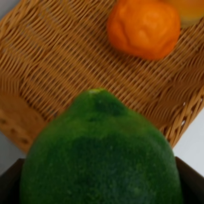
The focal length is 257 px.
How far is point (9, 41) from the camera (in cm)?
25.0
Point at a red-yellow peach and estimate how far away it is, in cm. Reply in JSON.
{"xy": [189, 6], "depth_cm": 24.7}
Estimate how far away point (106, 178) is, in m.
0.08
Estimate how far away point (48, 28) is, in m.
0.28
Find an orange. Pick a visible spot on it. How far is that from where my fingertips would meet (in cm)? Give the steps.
Where the fingertips would meet: at (96, 166), depth: about 12.4 cm
Orange: at (145, 27), depth: about 21.5 cm
Forward = object depth - fingertip depth = 21.5 - 12.4 = 9.1 cm
Right of the fingertips: about 4.3 cm
Down from the fingertips: about -9.3 cm
Distance = sqrt(forward^2 + right^2 + down^2) = sqrt(9.1^2 + 4.3^2 + (-9.3)^2) = 13.7 cm
